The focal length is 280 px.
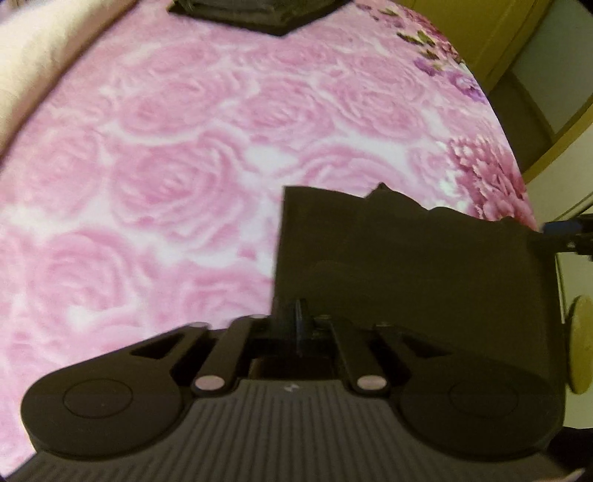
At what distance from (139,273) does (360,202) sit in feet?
0.618

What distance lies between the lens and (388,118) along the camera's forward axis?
0.286 meters

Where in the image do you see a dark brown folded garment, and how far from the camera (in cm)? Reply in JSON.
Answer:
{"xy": [407, 259], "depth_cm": 19.7}

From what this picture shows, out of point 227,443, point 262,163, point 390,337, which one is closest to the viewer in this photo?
point 227,443

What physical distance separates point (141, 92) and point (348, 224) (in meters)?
0.287

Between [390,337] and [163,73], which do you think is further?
[163,73]

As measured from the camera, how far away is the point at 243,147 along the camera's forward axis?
9.63 inches

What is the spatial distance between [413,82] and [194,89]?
298 millimetres

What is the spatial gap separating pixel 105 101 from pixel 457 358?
0.398 metres

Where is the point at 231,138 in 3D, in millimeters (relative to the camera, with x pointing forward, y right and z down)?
(248, -59, -94)

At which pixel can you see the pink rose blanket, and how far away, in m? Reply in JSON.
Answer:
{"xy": [166, 167], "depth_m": 0.228}

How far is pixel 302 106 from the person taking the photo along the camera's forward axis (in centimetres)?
27.5

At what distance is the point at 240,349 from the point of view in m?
0.077

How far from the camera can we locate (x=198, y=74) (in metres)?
0.285

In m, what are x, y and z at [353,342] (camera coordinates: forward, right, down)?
(0.082, 0.019, 0.033)

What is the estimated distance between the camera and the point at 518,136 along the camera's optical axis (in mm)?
1270

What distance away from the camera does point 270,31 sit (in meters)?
0.336

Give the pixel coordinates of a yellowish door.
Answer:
(493,33)

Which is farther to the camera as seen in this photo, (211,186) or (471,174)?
(471,174)

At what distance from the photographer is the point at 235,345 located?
0.259ft
